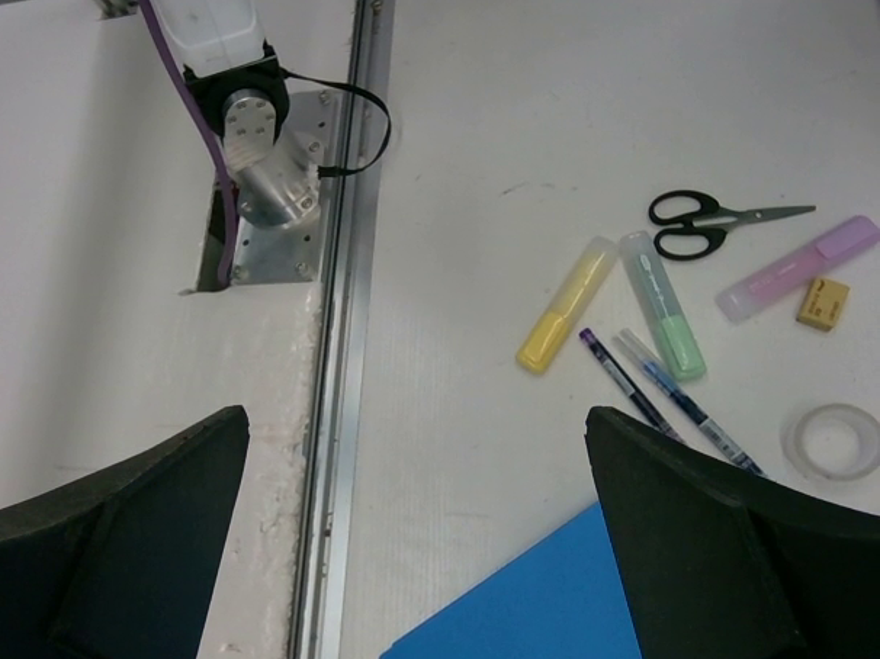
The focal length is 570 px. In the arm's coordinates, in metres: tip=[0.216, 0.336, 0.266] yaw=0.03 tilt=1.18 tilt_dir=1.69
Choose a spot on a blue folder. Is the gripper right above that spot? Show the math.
Blue folder: at (549, 614)
Going straight down, the gripper lands at: (504, 490)
Error right in the picture ~ 0.026 m
Error up in the picture ~ -0.081 m
Picture right, in the arm's axes = (cos(yaw), sin(yaw)) = (cos(0.03), sin(0.03)) = (1.000, 0.030)
Picture up, in the arm's axes = (-sin(yaw), cos(yaw)) = (-0.030, 1.000)
Move = error right * picture right + error up * picture up = 0.026 * (1.000, 0.030) + (-0.081) * (-0.030, 1.000) = (0.028, -0.080) m
New position = tip + move = (0.216, 0.336) + (0.028, -0.080) = (0.244, 0.256) m
Distance to move = sqrt(0.028**2 + (-0.080)**2) = 0.085 m
Lined up (within 0.02 m)? 0.085 >= 0.02, so no
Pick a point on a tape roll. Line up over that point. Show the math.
Tape roll: at (837, 418)
Going straight down, the gripper lands at: (504, 490)
Error right in the picture ~ 0.221 m
Error up in the picture ~ 0.038 m
Picture right, in the arm's axes = (cos(yaw), sin(yaw)) = (cos(0.03), sin(0.03)) = (1.000, 0.030)
Picture up, in the arm's axes = (-sin(yaw), cos(yaw)) = (-0.030, 1.000)
Move = error right * picture right + error up * picture up = 0.221 * (1.000, 0.030) + 0.038 * (-0.030, 1.000) = (0.220, 0.045) m
New position = tip + move = (0.216, 0.336) + (0.220, 0.045) = (0.436, 0.381) m
Distance to move = sqrt(0.220**2 + 0.045**2) = 0.225 m
Lined up to begin with (within 0.02 m)? 0.225 >= 0.02, so no
